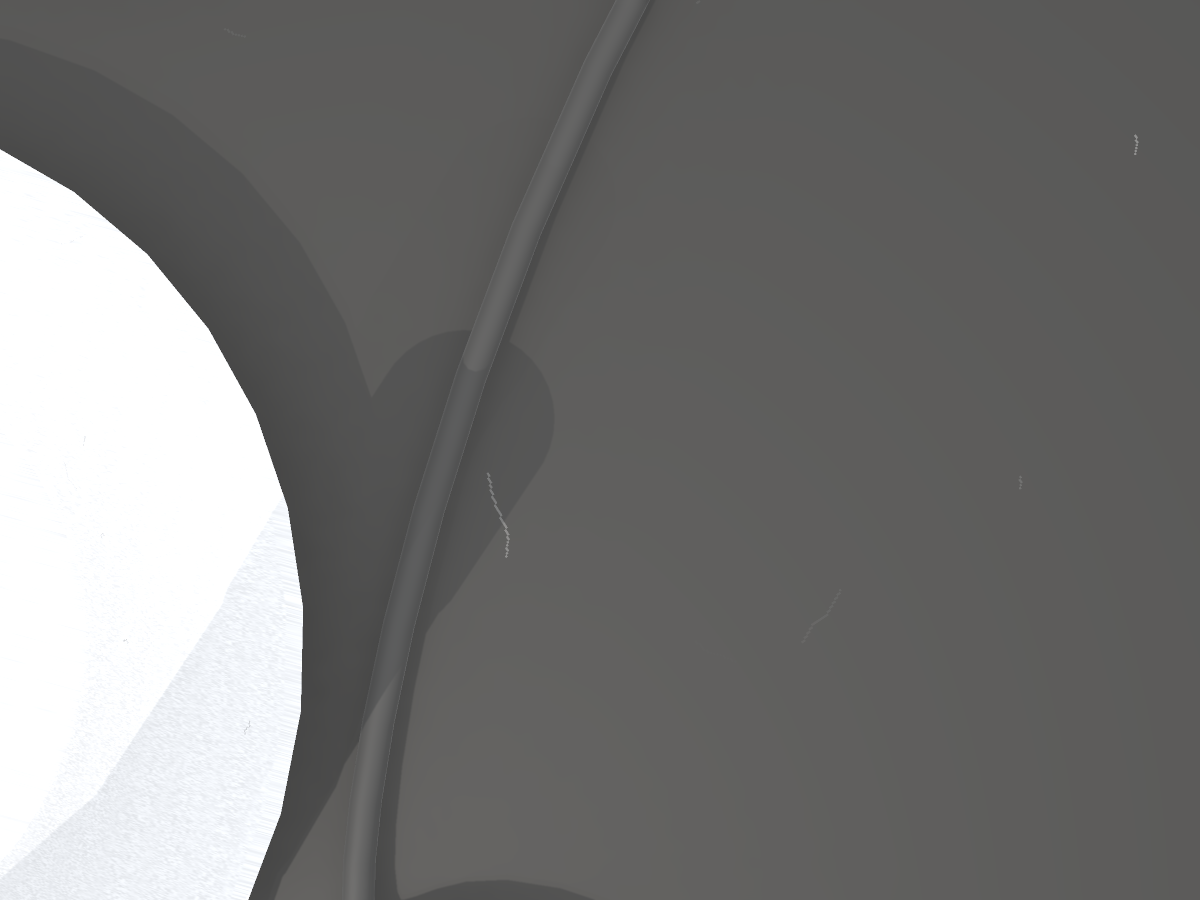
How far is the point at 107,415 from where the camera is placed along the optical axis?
23.4cm

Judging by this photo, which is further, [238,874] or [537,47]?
[537,47]

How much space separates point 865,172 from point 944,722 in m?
0.116

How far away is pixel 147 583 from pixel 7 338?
58mm

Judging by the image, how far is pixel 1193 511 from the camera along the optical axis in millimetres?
244

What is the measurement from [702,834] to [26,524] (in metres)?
0.152

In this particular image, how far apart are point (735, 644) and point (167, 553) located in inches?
4.55

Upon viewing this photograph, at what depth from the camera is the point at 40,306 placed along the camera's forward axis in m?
0.235

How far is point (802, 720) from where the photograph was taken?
24.0 centimetres

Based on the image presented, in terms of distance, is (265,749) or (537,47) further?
(537,47)

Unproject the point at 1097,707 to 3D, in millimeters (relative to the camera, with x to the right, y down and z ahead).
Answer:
(102, 53, 240)

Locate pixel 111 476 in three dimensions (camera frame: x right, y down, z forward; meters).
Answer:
(-0.098, 0.005, 0.235)

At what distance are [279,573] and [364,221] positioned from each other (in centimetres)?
7.7

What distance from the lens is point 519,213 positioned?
24.3 cm

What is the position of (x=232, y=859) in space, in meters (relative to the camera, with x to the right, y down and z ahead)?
(-0.070, 0.078, 0.221)

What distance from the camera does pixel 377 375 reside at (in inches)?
9.68

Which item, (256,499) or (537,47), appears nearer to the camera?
(256,499)

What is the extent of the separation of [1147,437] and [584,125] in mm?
135

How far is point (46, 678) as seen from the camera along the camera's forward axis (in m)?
0.237

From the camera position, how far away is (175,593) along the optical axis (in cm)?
23.1

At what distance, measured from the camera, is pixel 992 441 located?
24.5 cm
